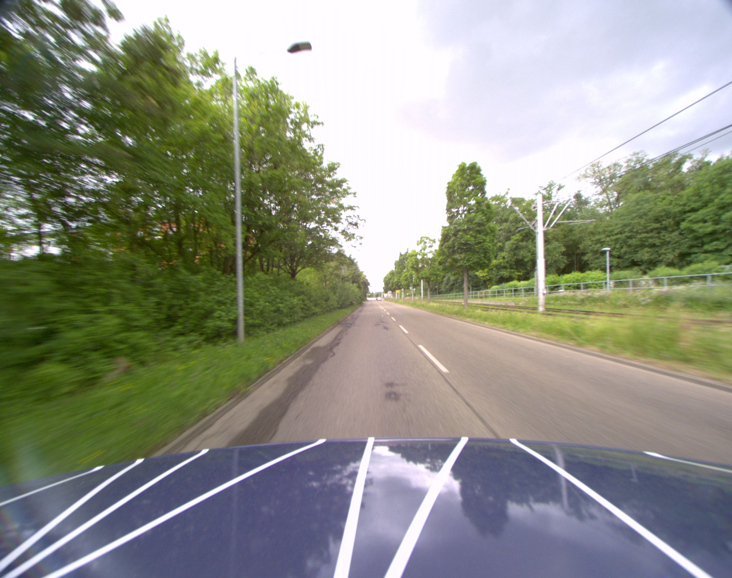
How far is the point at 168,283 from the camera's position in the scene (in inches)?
342

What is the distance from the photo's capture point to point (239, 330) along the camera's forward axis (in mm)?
7726

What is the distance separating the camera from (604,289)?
77.5 ft

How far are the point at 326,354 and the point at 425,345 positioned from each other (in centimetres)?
331

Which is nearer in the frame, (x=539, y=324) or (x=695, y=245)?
(x=539, y=324)

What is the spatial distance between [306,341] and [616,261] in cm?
5073

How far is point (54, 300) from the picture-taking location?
524 cm

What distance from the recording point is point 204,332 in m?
7.46

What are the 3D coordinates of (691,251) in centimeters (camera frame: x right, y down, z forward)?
(3965, -457, 3297)

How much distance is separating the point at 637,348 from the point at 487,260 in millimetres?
12046

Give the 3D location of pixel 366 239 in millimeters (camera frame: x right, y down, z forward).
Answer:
(77, -4113, 23127)

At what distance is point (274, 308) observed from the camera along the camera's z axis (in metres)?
11.3

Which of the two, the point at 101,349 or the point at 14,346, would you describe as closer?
the point at 14,346

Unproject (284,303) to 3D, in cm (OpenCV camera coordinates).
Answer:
(-367, 64, 1249)

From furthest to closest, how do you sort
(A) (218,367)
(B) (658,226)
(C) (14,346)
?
(B) (658,226)
(A) (218,367)
(C) (14,346)

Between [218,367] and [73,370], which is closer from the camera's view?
[73,370]

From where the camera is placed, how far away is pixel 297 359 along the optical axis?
24.7 feet

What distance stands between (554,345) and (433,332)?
517 centimetres

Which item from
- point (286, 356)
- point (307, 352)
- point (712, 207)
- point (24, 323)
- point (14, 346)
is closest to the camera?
point (14, 346)

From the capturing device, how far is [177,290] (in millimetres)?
7746

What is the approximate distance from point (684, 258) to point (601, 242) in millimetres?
10434

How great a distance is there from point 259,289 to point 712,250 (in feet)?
160

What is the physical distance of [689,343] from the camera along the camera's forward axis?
16.1 ft
